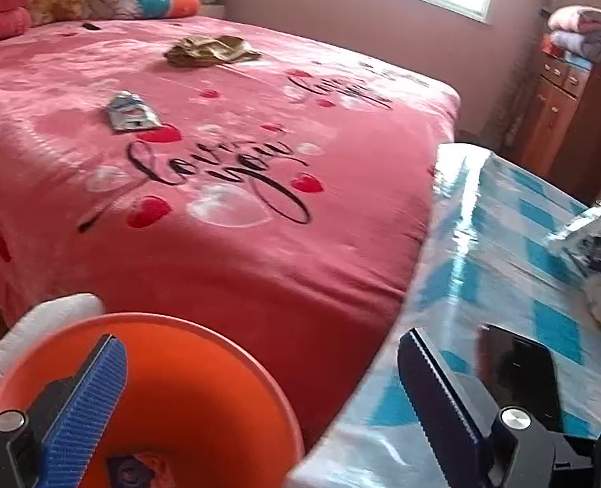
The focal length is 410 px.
> between the surface at <508, 374> and the surface at <504, 100> which is further from camera
the surface at <504, 100>
> Compute the depth of the surface at <421, 62> in camera coordinates.
100.4 inches
> What is the true 3D distance from the surface at <421, 62> to the surface at <504, 100>?
25.3 inches
> In the actual world, the surface at <238, 126> is how far from the surface at <508, 374>?
25.1 inches
> What depth would a depth sensor at the camera report for the surface at <238, 126>?
28.6 inches
> the surface at <552, 420> or the surface at <157, 288> nearer to camera
the surface at <552, 420>
> does the camera sit more than 13 inches from the surface at <263, 227>
Return a boolean.
true
